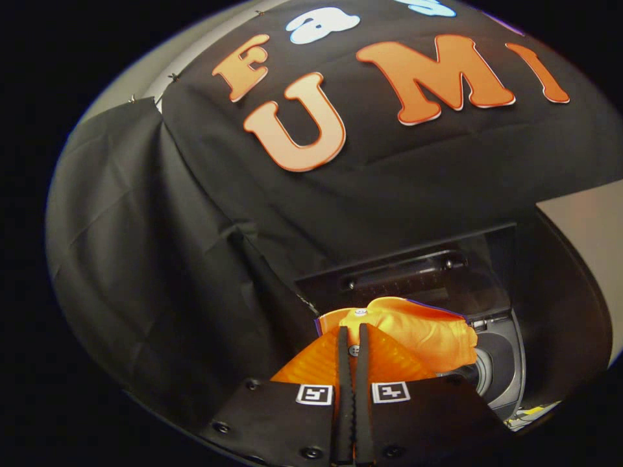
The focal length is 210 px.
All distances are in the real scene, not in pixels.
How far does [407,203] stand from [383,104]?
1.184 feet

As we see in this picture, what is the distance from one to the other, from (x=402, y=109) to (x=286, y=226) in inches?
25.33

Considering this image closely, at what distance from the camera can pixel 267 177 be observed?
761 mm

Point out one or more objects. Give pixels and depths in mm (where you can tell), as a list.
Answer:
- orange garment (418,331)
- pale wall panel (613,246)
- washing machine (503,363): 185 mm
- booth wall (191,259): 690 mm

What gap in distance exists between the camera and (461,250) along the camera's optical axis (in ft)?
0.821

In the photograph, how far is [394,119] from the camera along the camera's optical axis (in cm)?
46.8

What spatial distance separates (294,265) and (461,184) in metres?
0.744

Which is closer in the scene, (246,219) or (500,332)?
(500,332)

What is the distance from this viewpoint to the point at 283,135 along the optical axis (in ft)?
2.061

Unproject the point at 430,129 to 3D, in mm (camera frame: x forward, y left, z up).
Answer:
(441, -301, 332)

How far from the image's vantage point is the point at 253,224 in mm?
844

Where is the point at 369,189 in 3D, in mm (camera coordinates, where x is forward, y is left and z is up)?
(636, -178, 160)

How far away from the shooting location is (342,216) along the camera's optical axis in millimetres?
742

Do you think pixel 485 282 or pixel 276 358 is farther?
pixel 276 358

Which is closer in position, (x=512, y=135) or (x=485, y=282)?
(x=485, y=282)

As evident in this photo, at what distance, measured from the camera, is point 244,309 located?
755mm

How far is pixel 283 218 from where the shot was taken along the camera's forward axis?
0.855 meters

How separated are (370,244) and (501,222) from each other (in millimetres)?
492
